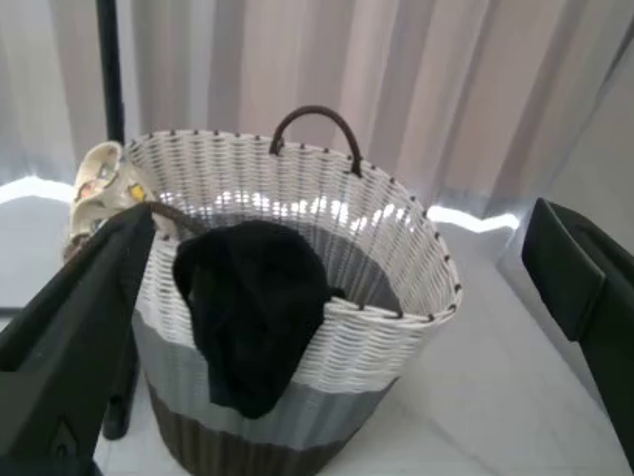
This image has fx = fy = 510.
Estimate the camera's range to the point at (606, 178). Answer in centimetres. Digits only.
113.4

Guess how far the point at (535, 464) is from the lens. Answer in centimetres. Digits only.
90.8

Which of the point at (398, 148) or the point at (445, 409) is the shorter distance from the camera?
point at (445, 409)

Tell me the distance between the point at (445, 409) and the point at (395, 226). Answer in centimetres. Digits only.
44.4

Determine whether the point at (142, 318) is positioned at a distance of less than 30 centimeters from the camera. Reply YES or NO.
NO

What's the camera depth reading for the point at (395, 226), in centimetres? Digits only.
72.3

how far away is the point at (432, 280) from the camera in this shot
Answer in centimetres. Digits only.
62.7

